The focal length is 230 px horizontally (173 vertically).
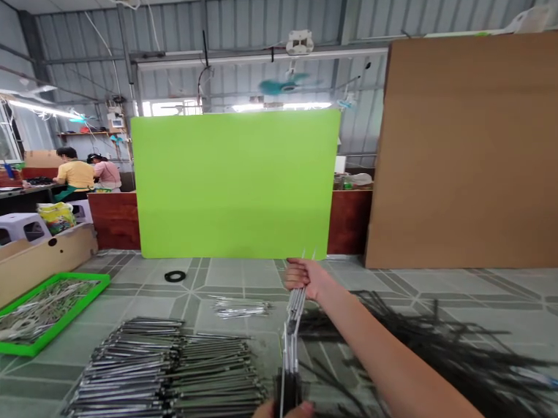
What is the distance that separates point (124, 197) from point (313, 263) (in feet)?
2.026

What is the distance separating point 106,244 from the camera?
2.375 feet

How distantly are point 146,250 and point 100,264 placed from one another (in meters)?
0.160

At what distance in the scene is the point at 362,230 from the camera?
3.003ft

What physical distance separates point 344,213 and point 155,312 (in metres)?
0.660

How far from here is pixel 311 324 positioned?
20.37 inches

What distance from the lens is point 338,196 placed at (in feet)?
2.624

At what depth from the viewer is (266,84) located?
3.962 feet

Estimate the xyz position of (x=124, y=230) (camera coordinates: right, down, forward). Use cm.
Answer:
(-54.0, 10.6, 70.2)

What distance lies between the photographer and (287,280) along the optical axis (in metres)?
0.441

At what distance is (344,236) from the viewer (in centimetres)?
87.9

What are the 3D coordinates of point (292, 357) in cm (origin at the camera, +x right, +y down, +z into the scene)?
(1.4, 26.8, 34.1)

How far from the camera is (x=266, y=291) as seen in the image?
2.037ft

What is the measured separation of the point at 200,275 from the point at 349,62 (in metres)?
4.749

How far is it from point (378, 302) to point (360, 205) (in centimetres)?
38.0

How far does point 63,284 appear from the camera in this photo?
19.32 inches

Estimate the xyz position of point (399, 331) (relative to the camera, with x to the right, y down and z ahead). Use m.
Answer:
(0.213, 0.308, 0.530)
